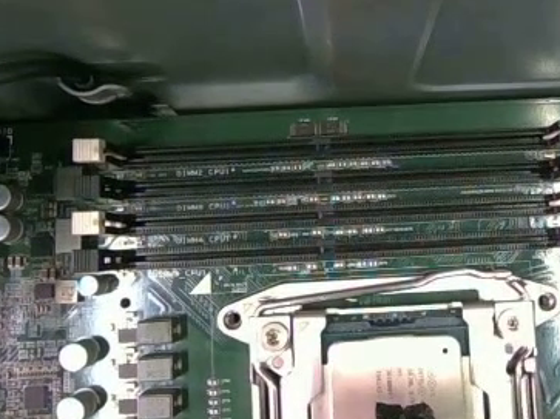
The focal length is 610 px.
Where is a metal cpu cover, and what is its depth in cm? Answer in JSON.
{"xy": [445, 339], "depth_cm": 17.4}
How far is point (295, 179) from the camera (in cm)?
18.5
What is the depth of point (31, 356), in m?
0.18
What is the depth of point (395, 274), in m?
0.18
